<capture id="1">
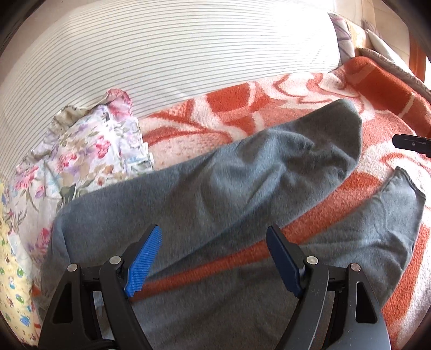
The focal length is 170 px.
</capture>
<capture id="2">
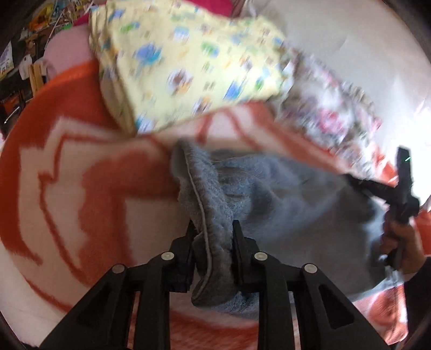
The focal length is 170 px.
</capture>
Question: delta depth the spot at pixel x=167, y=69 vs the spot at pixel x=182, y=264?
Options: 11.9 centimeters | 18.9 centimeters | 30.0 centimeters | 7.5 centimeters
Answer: 7.5 centimeters

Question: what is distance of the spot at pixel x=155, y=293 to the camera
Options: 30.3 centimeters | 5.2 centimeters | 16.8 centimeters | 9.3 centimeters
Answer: 5.2 centimeters

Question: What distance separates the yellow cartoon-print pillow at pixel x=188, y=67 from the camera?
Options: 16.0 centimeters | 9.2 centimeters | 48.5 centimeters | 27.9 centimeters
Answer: 16.0 centimeters

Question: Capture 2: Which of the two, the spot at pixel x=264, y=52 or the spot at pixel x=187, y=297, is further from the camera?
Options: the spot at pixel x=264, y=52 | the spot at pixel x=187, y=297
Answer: the spot at pixel x=264, y=52

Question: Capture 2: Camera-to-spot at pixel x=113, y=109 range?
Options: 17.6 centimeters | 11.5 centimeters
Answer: 17.6 centimeters

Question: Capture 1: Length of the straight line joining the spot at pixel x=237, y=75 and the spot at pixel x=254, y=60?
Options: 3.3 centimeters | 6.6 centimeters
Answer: 6.6 centimeters

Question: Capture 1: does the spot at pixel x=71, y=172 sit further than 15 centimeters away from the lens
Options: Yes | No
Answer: Yes

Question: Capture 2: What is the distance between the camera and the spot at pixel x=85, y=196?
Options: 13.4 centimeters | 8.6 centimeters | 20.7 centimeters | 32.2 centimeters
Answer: 13.4 centimeters

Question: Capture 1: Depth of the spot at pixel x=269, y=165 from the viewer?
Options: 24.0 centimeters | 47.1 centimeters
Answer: 24.0 centimeters

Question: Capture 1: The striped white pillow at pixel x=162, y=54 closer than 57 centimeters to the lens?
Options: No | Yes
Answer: Yes

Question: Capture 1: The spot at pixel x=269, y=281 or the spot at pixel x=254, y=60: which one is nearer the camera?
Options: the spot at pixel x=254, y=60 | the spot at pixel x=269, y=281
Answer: the spot at pixel x=269, y=281

